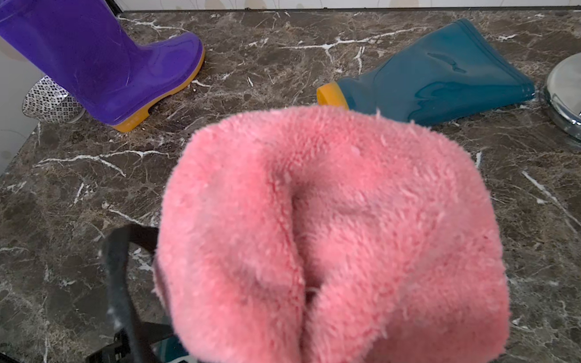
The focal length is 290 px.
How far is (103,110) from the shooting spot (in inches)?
21.14

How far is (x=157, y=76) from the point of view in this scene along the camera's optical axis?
57.0 cm

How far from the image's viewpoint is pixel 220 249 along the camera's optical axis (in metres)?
0.077

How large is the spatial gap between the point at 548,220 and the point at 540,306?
0.098 meters

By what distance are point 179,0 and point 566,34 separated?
2.656ft

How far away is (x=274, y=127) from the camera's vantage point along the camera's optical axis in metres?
0.085

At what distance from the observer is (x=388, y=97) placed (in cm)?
41.8

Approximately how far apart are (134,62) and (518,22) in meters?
0.671

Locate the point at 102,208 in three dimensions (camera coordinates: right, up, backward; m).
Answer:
(-0.325, -0.044, -0.523)

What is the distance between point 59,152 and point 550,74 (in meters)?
0.873

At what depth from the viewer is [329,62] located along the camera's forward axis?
1.787ft

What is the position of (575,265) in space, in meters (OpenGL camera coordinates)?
(0.323, -0.089, -0.321)

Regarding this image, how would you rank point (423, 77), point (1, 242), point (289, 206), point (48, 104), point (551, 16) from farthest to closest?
point (48, 104)
point (1, 242)
point (551, 16)
point (423, 77)
point (289, 206)

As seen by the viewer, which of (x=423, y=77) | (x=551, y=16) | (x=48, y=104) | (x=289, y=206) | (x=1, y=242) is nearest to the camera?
(x=289, y=206)

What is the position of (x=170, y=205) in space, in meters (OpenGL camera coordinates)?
(-0.035, -0.007, -0.089)

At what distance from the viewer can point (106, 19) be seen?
458 millimetres

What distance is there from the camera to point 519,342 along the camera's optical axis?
0.306 metres

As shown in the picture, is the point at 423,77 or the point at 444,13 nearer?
the point at 423,77

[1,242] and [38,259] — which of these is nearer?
[38,259]

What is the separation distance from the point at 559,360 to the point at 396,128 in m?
0.368

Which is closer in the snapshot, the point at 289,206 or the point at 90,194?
the point at 289,206

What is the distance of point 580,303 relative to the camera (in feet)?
1.004

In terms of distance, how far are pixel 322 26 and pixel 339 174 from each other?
1.937 ft
